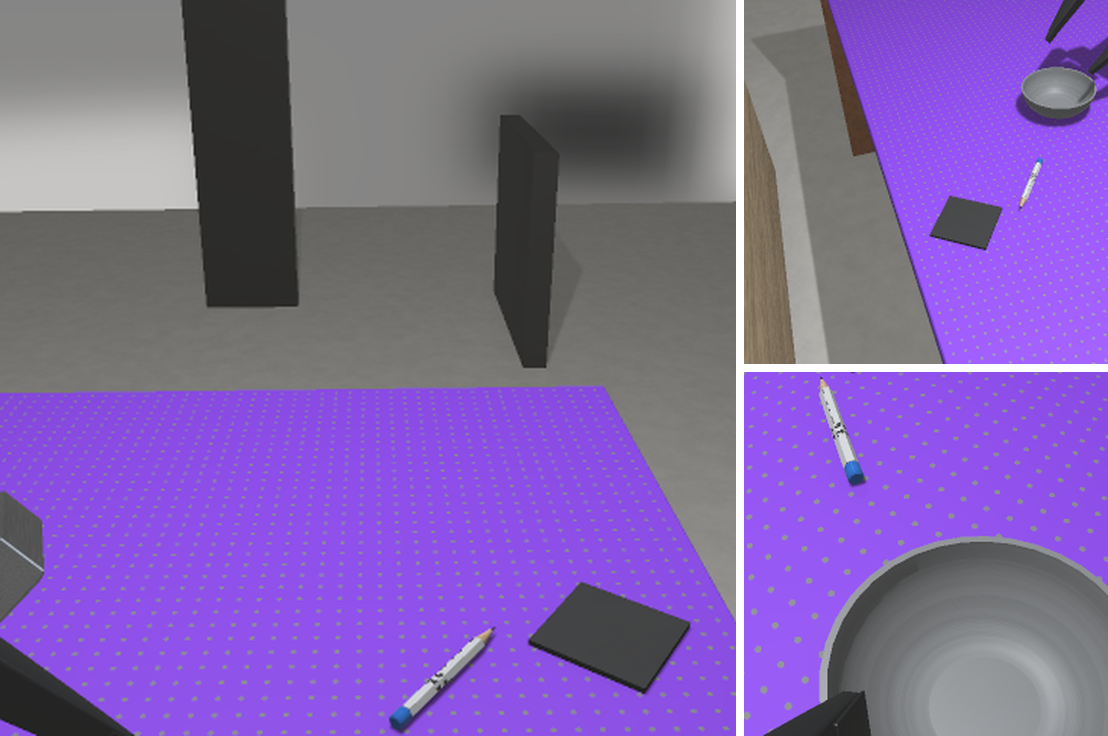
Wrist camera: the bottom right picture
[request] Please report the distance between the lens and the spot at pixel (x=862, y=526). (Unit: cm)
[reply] 27.5cm
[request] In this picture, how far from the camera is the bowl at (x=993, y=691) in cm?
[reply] 21.2cm
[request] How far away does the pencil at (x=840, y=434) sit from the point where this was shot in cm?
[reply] 30.7cm
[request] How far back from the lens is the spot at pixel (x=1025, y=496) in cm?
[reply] 28.6cm
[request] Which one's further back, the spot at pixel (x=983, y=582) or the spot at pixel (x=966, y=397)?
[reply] the spot at pixel (x=966, y=397)
